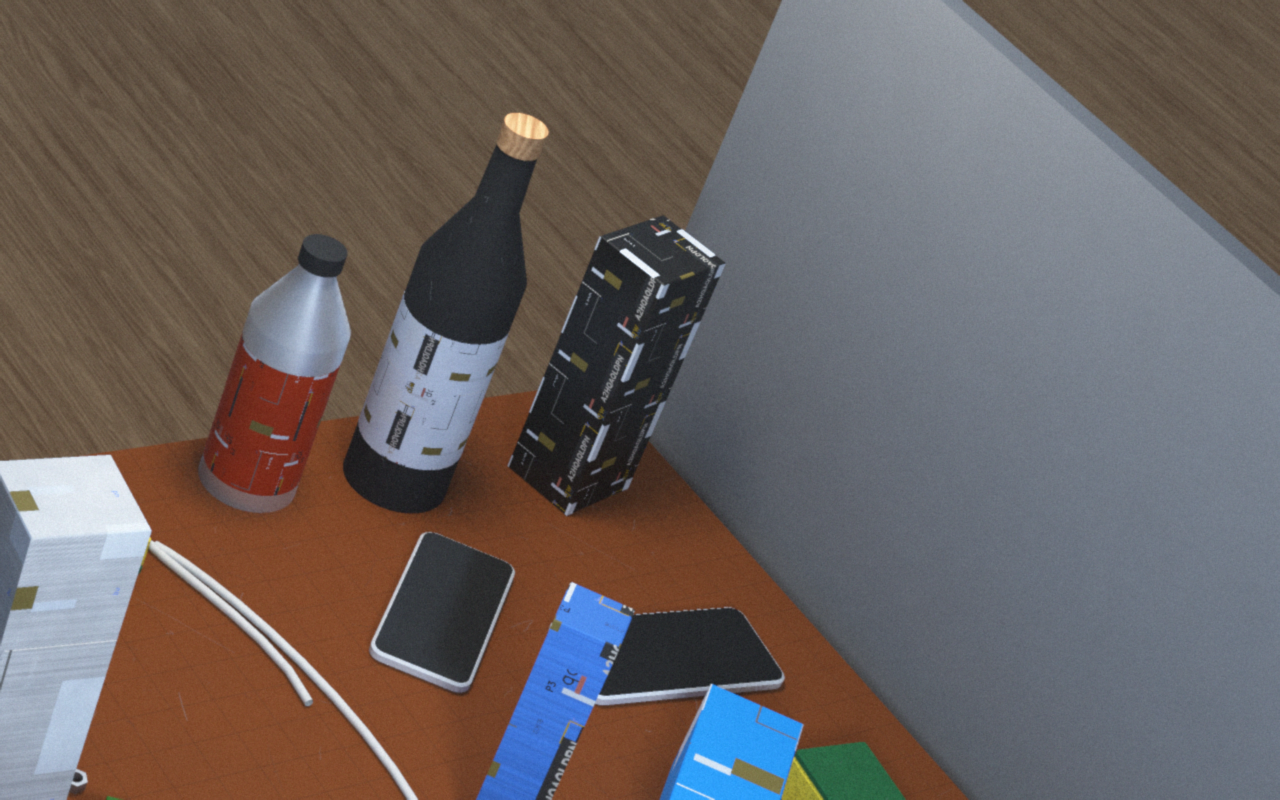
The estimated depth of the phone at x=688, y=657 from the camera is 1.90 m.
Taking the surface at x=7, y=676 as the reference, the surface at x=592, y=379 is farther away by 0.43 m.
In the real scene, the phone at x=688, y=657 and the box at x=615, y=363 are separated by 0.21 m, point to point.
